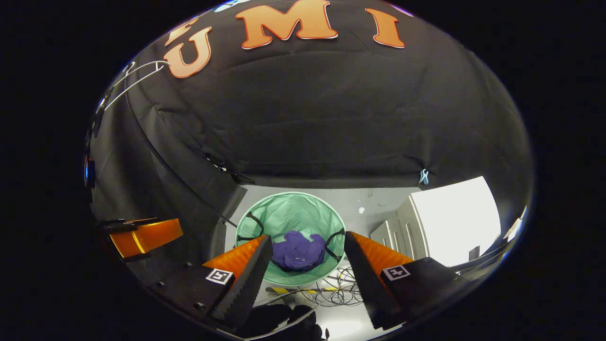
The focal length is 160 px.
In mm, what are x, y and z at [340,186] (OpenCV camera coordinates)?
(293, 110, 1206)

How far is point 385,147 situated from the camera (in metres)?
0.825

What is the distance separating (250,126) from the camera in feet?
2.297

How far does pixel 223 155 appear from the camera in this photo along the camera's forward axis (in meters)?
0.871

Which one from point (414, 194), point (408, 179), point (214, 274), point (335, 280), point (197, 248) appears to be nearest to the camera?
point (214, 274)

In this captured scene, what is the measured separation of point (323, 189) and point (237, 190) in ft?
2.263

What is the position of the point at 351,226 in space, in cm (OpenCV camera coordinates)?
(34.9, 43.6, 103.5)

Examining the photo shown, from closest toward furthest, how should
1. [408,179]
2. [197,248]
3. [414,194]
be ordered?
[414,194]
[197,248]
[408,179]

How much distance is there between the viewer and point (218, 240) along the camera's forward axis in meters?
0.759

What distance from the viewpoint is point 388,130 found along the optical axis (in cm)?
72.4

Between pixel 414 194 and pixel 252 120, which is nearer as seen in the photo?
pixel 414 194

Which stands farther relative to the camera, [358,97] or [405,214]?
[358,97]

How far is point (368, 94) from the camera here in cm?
55.7

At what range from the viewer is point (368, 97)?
57.4cm

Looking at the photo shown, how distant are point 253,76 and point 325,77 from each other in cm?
29.9

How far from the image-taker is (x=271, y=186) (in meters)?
1.154

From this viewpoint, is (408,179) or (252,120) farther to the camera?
(408,179)

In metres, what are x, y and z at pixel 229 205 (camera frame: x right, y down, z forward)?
(-0.542, 0.256, 1.000)

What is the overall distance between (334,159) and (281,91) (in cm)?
55.0

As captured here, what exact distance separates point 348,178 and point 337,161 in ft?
0.856

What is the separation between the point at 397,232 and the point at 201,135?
1156mm

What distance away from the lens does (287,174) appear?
1.049 metres

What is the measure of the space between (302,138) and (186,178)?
0.727 metres
